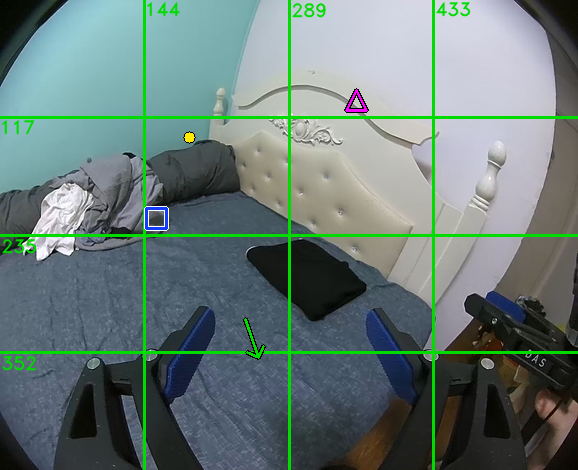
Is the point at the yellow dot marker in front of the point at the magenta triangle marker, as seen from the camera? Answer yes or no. no
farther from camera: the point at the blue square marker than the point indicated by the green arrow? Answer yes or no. yes
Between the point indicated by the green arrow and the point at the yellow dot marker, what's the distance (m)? 1.285 meters
